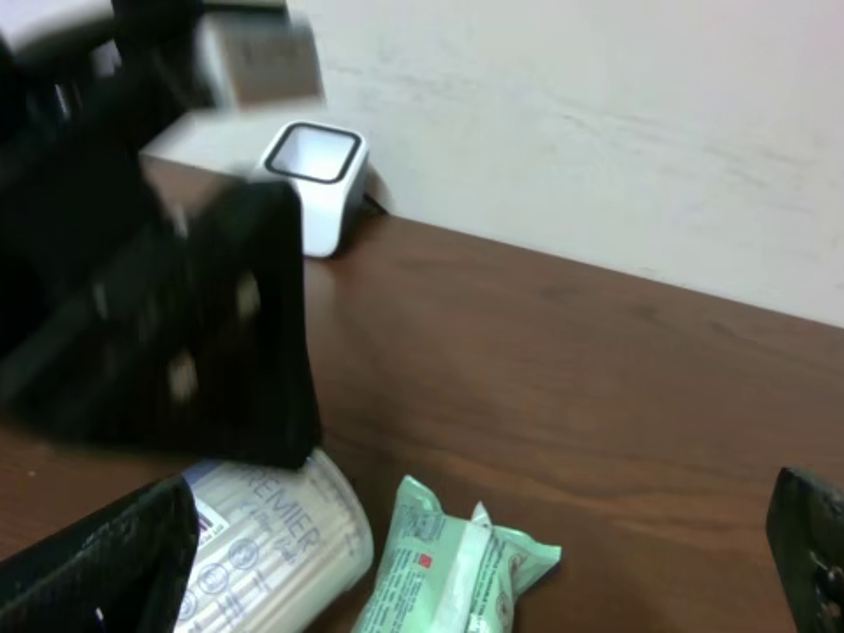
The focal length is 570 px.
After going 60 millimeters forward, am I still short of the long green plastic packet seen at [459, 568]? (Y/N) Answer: Y
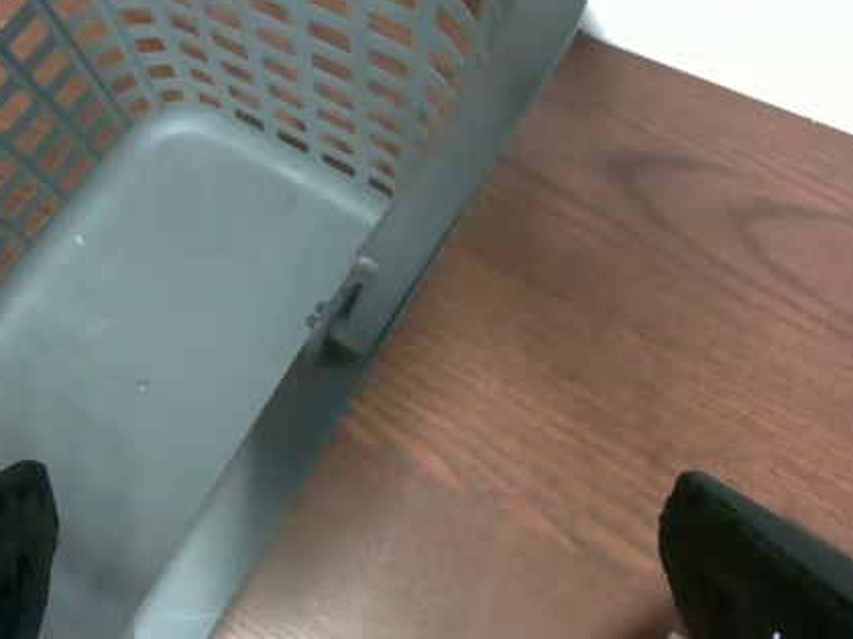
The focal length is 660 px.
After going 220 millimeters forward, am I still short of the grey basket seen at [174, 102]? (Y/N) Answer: Y
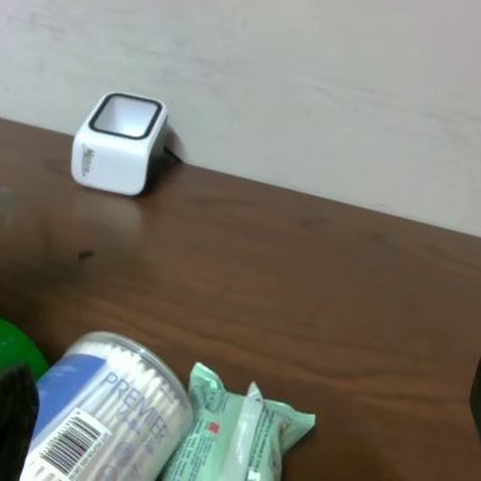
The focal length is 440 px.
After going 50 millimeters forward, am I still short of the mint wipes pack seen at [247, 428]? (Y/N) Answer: Y
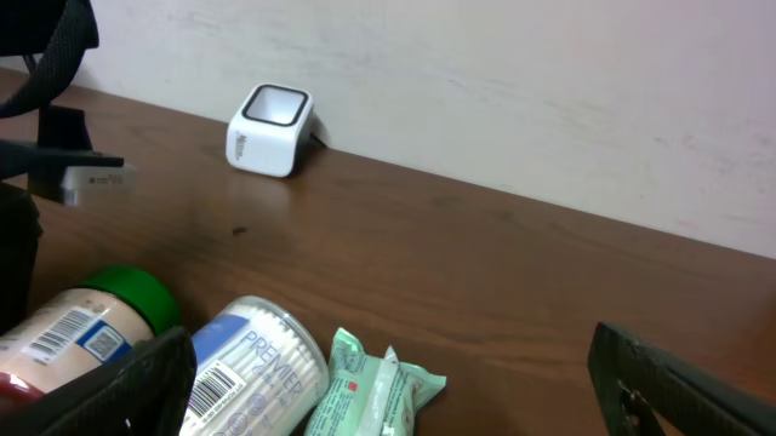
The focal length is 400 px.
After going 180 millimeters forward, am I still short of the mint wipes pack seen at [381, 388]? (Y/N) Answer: N
